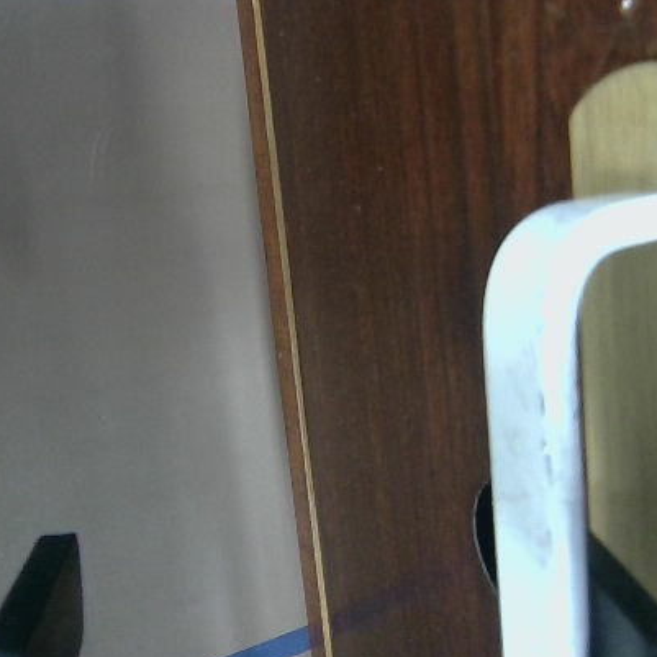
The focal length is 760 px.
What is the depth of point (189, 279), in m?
0.26
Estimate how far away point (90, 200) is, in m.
0.24
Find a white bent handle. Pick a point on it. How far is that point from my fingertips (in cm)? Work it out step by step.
Where the fingertips would meet: at (305, 547), depth ≈ 16.0 cm
White bent handle: at (539, 418), depth ≈ 12.0 cm
Forward = object depth - fingertip depth = 12.0 - 16.0 = -4.0 cm
Right of the fingertips ≈ 3.4 cm
Down from the fingertips ≈ -3.5 cm
Distance = √(forward² + right² + down²) = √((-4.0)² + 3.4² + (-3.5)²) = 6.3 cm
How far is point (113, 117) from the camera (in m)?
0.24
